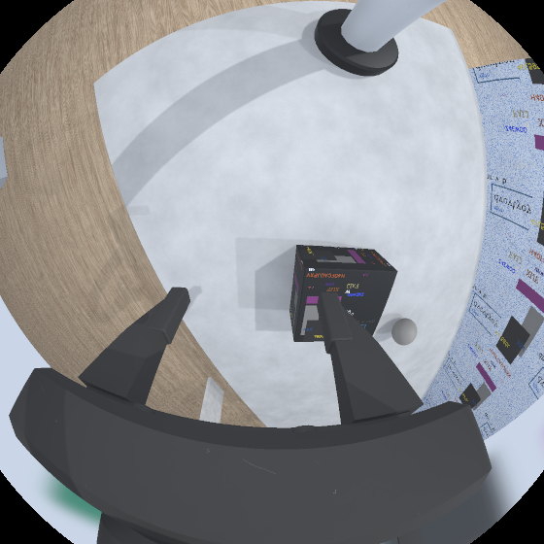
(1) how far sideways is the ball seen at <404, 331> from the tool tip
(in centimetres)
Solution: 20.2 to the right
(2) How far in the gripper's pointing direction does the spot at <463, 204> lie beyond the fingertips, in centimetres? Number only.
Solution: 14.7
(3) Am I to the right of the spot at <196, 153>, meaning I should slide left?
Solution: Yes.
